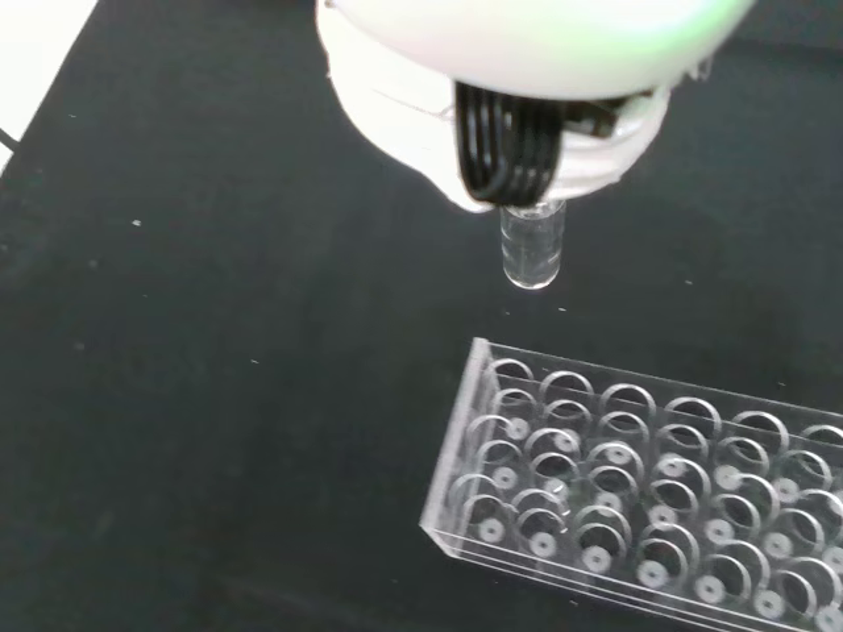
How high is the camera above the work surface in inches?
It's 14.8 in up.
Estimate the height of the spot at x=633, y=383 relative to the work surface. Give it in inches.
Its height is 2.2 in.
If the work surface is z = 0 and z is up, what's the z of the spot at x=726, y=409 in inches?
It's 2.1 in up.
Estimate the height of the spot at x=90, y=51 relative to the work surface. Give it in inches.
Its height is 0.0 in.
